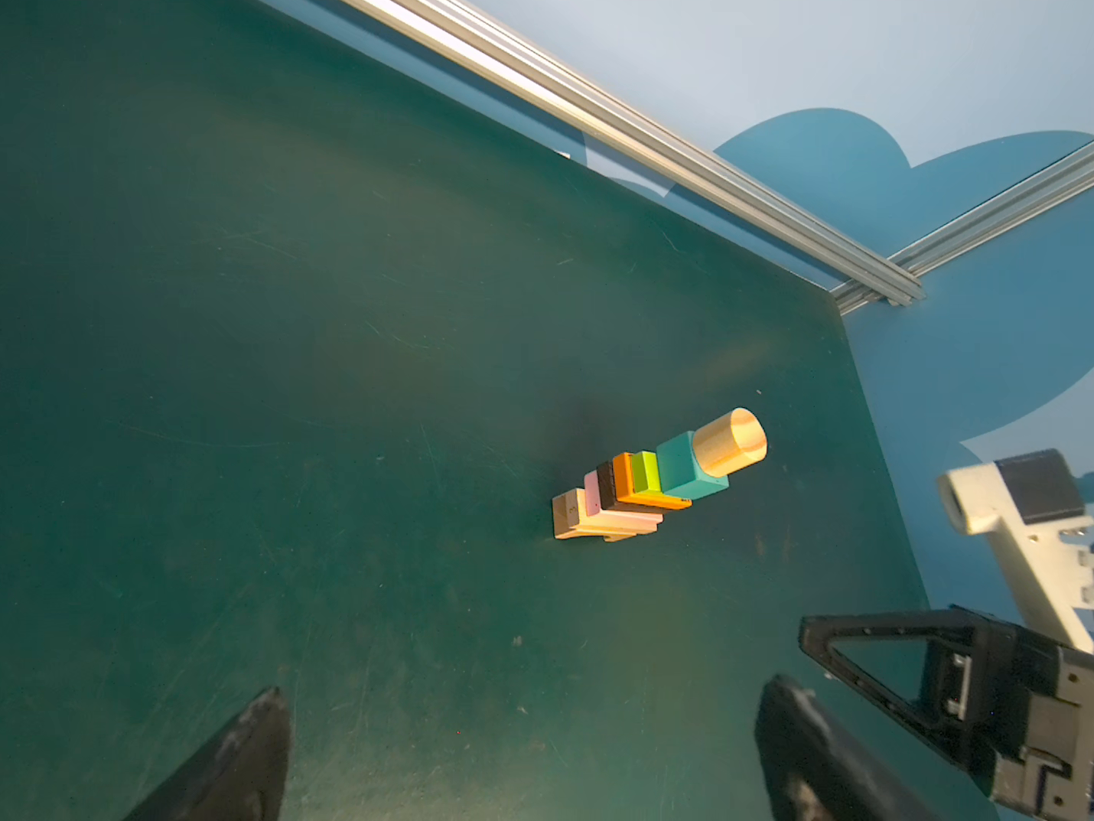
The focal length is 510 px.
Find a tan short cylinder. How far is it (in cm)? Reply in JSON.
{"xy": [730, 443], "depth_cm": 28.7}
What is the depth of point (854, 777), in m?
0.069
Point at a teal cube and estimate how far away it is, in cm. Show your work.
Pixel: (684, 478)
Edge pixels: (675, 437), (699, 497)
Size in pixels = sqrt((699 - 675)**2 + (497 - 437)**2) = 65 px
True size ~ 3.9 cm
Depth = focal length * true size / size in pixels = 510 * 3.9 / 65 = 30.6 cm
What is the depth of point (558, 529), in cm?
38.9
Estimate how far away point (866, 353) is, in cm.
80.3
